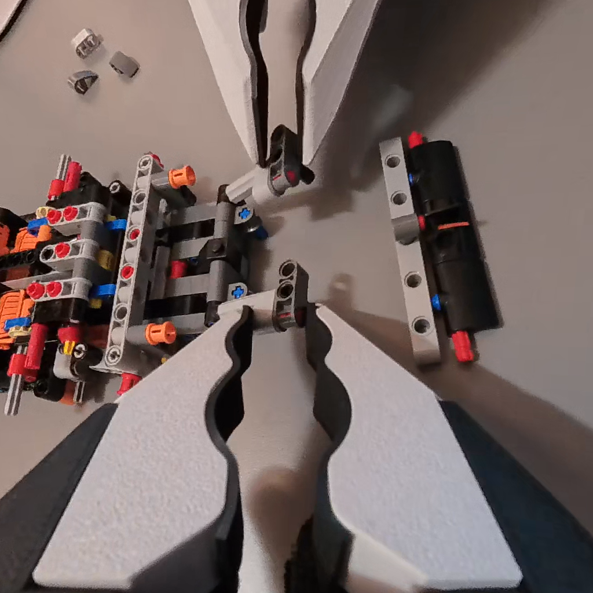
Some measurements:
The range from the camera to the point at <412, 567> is 0.060 metres.
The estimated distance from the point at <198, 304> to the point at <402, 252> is 0.076 metres.
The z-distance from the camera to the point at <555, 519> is 0.068 metres.
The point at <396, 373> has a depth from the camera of 0.102 metres.
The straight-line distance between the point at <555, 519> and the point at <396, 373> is 0.041 metres.
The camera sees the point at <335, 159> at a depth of 0.197 metres.
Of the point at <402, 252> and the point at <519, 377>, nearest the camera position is the point at <519, 377>.
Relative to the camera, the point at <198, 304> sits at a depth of 0.176 metres.
